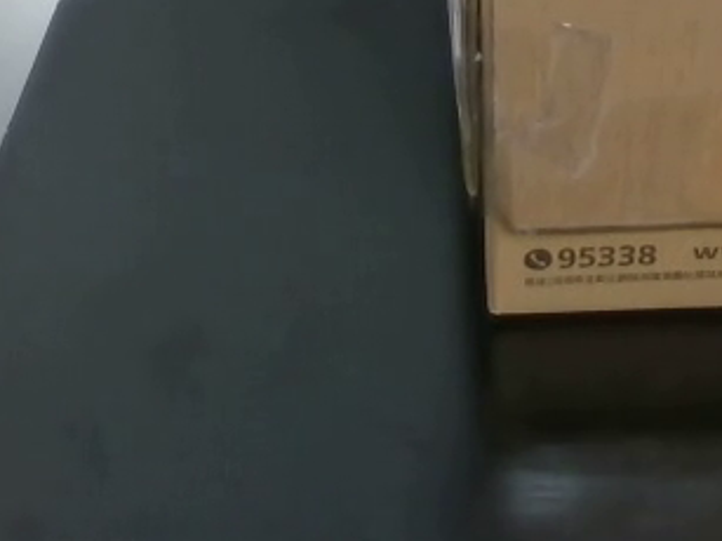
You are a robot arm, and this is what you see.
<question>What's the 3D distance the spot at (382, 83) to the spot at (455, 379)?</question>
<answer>16.1 cm</answer>
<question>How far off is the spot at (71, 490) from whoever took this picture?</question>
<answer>40.2 cm</answer>
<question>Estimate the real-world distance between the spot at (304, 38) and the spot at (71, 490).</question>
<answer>23.8 cm</answer>
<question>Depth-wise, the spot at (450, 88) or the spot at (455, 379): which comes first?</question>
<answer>the spot at (455, 379)</answer>
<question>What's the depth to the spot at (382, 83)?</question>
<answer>54.4 cm</answer>
